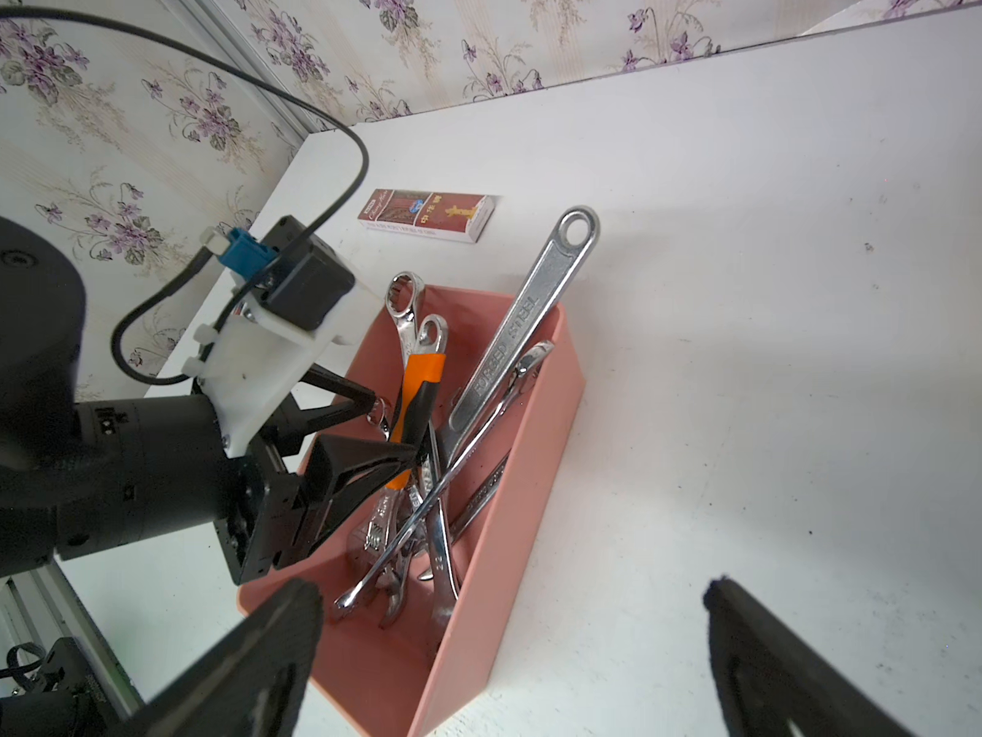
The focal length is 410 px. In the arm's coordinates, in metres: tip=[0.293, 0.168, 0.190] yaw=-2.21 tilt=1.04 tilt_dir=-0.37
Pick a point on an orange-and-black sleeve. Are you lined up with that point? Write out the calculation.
Orange-and-black sleeve: at (414, 388)
Where the gripper would land if lowered vertically: (632, 613)
Error right in the image ≈ -0.118 m
Error up in the image ≈ 0.128 m
Image right, in the arm's axes = (cos(yaw), sin(yaw)) = (cos(-2.21), sin(-2.21)) = (-0.597, -0.803)
Image up, in the arm's axes = (-sin(yaw), cos(yaw)) = (0.803, -0.597)
Move = error right × image right + error up × image up = -0.118 × (-0.597, -0.803) + 0.128 × (0.803, -0.597) = (0.173, 0.018) m
Goal = tip + move = (0.293, 0.168) + (0.173, 0.018) = (0.466, 0.186) m
Distance to move = √(0.173² + 0.018²) = 0.174 m
Lined up (within 0.02 m)? 0.174 ≥ 0.02, so no
